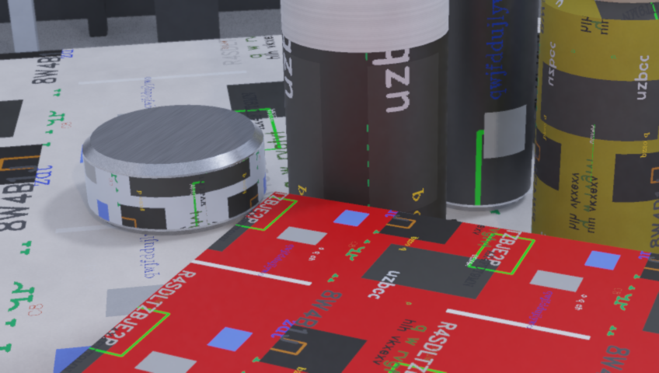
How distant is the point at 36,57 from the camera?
0.799 meters

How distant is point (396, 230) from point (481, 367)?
87 millimetres

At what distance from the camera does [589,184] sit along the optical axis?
0.449 metres

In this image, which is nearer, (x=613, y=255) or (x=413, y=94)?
(x=613, y=255)

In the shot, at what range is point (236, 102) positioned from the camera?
2.324 ft

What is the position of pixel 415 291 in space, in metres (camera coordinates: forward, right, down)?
(0.361, 0.026, 0.031)

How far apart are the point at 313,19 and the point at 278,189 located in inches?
7.53

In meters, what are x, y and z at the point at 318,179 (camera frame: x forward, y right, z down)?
(0.433, -0.004, -0.003)

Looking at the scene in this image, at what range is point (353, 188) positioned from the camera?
1.406 ft

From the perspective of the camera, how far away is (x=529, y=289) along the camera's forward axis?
36.0cm

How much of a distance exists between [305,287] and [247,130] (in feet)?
0.696

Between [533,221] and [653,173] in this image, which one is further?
[533,221]

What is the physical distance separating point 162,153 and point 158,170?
0.015m

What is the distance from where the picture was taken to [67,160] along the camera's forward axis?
2.075 feet

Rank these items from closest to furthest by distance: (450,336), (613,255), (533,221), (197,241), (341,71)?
(450,336), (613,255), (341,71), (533,221), (197,241)

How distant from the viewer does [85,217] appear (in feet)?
1.860

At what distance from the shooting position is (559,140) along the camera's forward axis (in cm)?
45.2

